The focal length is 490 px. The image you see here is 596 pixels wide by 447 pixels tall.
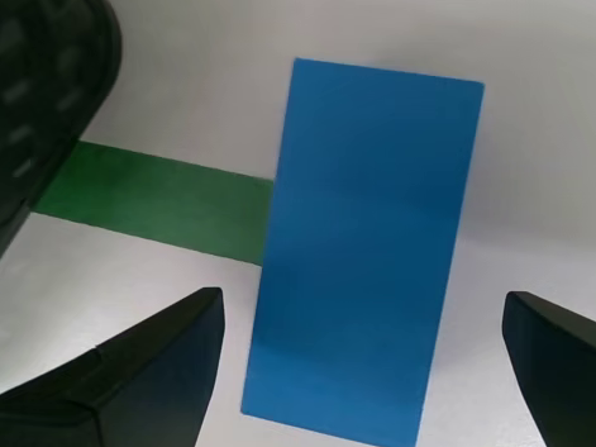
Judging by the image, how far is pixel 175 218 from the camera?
15.2cm

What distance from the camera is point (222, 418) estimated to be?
0.495 ft

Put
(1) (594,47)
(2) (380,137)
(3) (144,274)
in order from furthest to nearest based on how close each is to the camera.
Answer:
1. (3) (144,274)
2. (1) (594,47)
3. (2) (380,137)

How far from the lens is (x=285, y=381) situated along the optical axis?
0.353ft

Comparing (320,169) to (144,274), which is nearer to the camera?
(320,169)

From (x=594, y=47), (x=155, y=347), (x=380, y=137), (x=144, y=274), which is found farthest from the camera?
(x=144, y=274)

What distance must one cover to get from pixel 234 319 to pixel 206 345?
0.055m

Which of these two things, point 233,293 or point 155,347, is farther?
point 233,293

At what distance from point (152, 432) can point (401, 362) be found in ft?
0.172

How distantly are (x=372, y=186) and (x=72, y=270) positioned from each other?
105 millimetres

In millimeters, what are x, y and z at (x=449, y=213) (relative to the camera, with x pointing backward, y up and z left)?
(-99, 2, -31)

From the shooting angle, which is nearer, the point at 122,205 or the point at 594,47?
the point at 594,47

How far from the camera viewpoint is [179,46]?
0.149m

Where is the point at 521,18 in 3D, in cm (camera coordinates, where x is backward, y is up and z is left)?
(-13.0, 5.6, -6.1)

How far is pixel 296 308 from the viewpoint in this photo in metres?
0.107

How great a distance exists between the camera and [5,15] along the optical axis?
0.353 ft

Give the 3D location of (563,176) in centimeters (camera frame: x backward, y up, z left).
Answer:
(-12.8, 1.3, -7.2)

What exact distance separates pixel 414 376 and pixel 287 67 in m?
0.092

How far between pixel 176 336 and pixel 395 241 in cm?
4.8

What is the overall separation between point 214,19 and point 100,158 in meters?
0.056

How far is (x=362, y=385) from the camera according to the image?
0.342 ft

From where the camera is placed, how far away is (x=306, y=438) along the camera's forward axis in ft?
0.480

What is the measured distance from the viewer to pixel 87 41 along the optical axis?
137 mm
